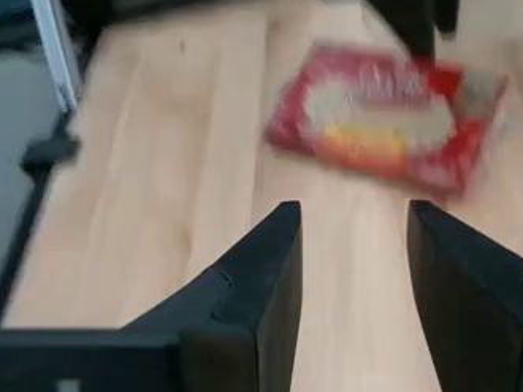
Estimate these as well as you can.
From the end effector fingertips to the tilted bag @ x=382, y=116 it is 11 in.
